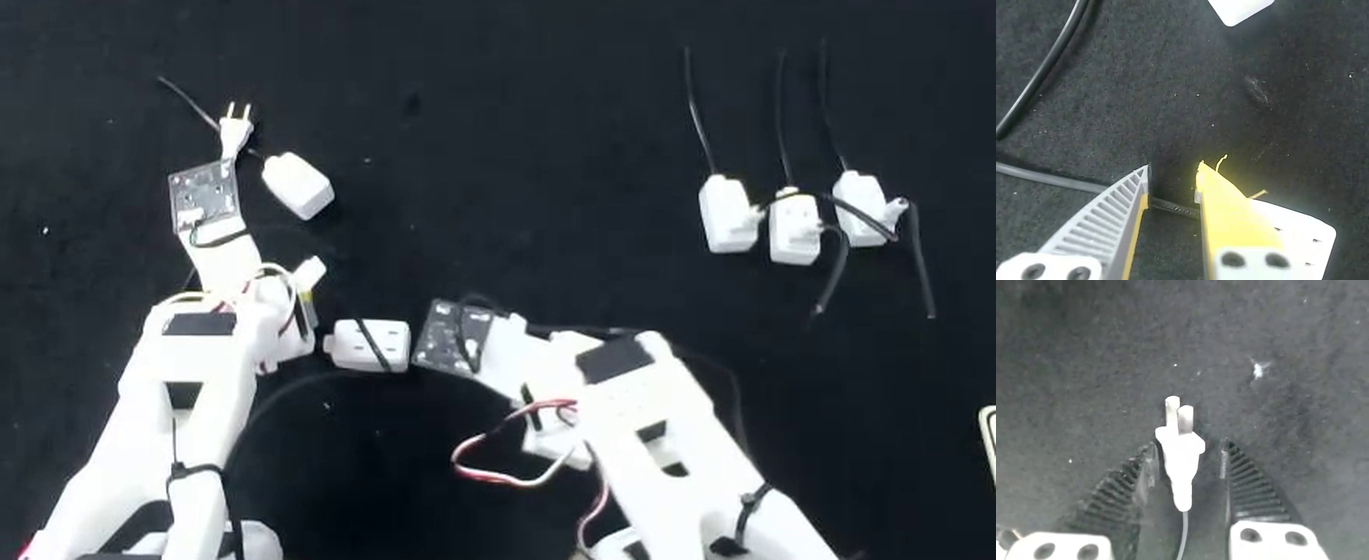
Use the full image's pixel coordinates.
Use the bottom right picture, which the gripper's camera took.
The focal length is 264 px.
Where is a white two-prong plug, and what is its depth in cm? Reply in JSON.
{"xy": [1181, 456], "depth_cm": 11.2}
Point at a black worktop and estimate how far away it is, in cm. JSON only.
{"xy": [1084, 350], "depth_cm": 10.3}
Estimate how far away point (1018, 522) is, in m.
0.13
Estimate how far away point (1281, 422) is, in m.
0.12
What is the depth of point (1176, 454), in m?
0.11
